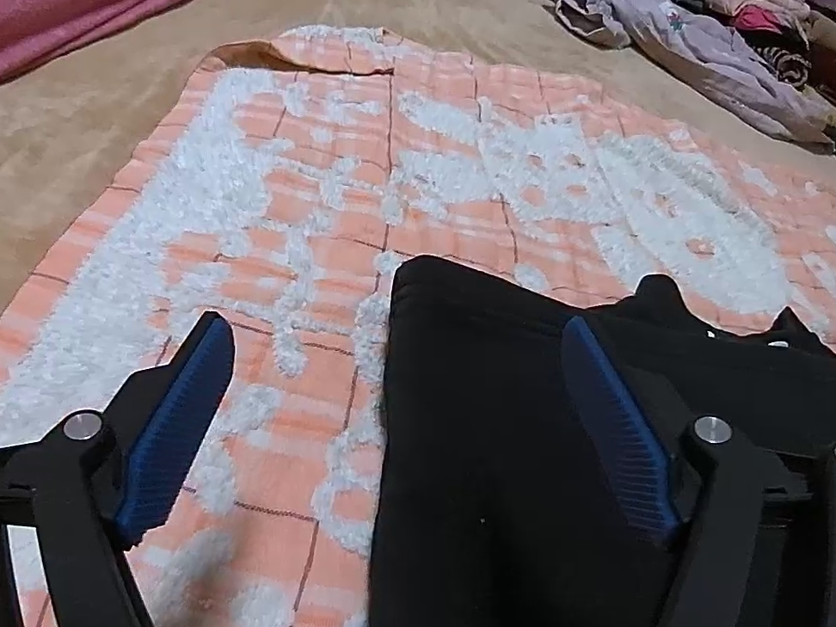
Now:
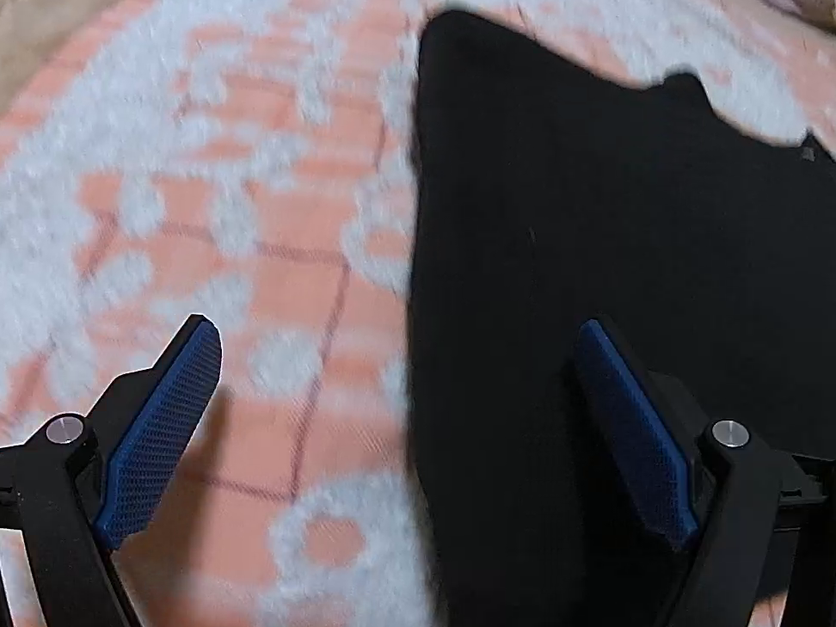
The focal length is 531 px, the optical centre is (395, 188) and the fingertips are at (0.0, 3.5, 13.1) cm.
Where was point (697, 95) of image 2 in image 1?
[672, 307]
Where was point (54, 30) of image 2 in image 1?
[36, 222]
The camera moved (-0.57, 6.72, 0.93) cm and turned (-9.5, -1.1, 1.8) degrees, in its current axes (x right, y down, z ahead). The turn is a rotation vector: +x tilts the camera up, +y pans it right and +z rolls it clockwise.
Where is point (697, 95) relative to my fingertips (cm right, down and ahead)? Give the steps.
In image 1: (672, 307)
Lens distortion: too large to triangulate
Estimated depth ≈ 25.1 cm
Right of the camera ≈ 16.3 cm
Down from the camera ≈ -5.0 cm
Offset = (right, down, depth) - fingertips = (16.3, -5.0, 25.1) - (0.0, 3.5, 13.1) = (16.3, -8.5, 12.0) cm
Between the fingers? no
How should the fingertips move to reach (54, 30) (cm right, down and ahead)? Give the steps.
In image 1: (36, 222)
Lens distortion: too large to triangulate
Estimated depth ≈ 22.2 cm
Right of the camera ≈ -17.4 cm
Down from the camera ≈ -8.1 cm
Offset = (right, down, depth) - fingertips = (-17.4, -8.1, 22.2) - (0.0, 3.5, 13.1) = (-17.4, -11.6, 9.1) cm
Between the fingers? no
